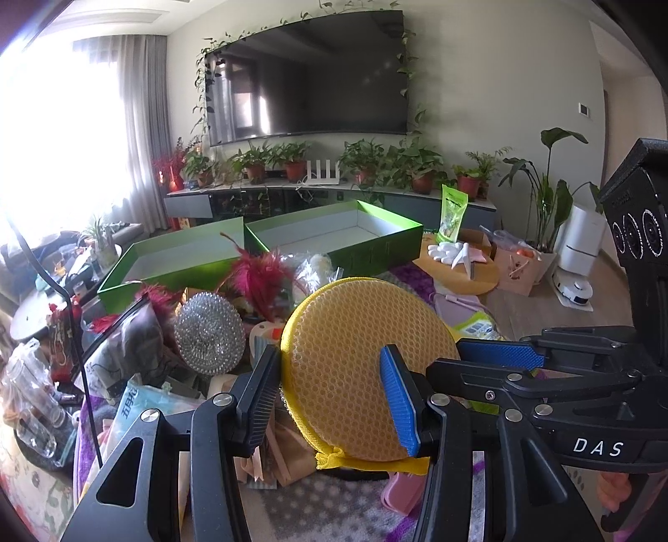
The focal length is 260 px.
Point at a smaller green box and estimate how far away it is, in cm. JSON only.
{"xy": [379, 238], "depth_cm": 39.9}
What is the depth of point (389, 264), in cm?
44.1
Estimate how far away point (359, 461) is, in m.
0.096
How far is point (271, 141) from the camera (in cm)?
169.5
